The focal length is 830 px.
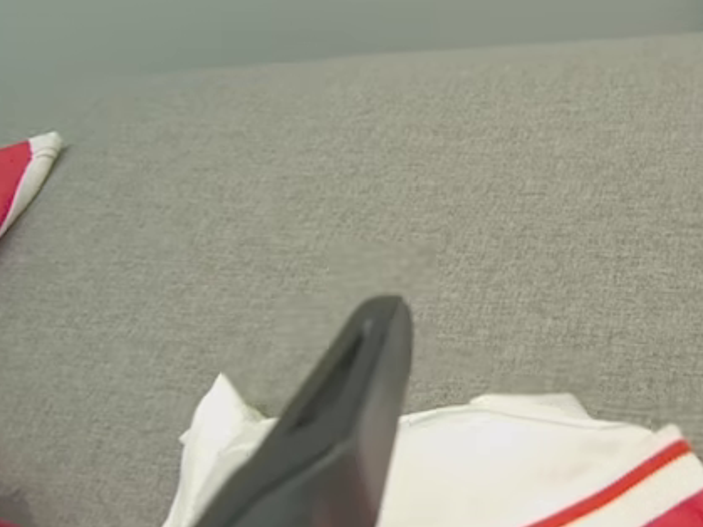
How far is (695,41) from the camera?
37.2 cm

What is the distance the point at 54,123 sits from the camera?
1.755ft

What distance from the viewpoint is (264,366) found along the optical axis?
320 mm

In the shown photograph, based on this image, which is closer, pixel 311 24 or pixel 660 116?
pixel 660 116

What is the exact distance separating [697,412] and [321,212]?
18.6cm

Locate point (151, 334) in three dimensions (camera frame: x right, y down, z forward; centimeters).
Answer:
(-7.7, 2.9, 35.8)

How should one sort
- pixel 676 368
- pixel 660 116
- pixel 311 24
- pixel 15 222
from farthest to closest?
pixel 311 24 > pixel 15 222 > pixel 660 116 > pixel 676 368

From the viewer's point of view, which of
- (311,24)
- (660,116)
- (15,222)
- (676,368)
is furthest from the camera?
(311,24)

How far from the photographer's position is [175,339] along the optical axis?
351 mm

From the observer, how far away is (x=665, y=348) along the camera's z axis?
9.89 inches

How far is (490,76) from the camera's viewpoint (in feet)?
1.298

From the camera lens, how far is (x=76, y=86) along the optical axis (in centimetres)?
56.9

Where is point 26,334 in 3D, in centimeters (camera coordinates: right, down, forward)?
(-13.6, 3.1, 39.3)

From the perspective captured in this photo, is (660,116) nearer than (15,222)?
Yes

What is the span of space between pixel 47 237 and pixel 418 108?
0.188 meters

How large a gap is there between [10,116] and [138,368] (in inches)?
11.22

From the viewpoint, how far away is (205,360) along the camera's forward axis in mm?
336

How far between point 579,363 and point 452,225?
8.7 cm

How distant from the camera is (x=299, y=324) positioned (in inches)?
12.84

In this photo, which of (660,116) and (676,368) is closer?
(676,368)

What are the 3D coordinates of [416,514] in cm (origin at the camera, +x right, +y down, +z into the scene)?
(1.6, 6.0, 19.8)

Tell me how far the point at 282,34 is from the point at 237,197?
1.586ft

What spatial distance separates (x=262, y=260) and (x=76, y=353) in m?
0.084
